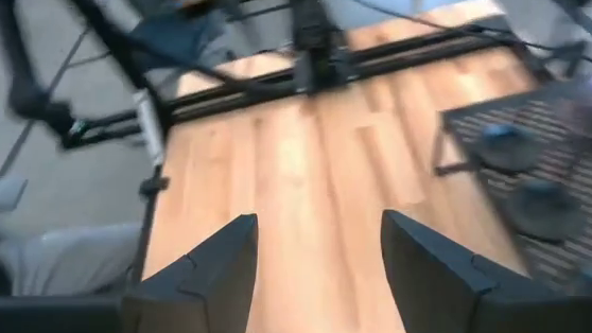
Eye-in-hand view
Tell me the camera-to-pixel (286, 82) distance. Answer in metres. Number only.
0.733

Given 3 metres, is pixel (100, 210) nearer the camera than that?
Yes

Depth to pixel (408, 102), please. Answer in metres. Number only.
0.647

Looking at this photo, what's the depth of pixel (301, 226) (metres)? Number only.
0.545

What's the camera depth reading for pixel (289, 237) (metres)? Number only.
0.540

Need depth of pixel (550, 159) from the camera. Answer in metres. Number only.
0.371

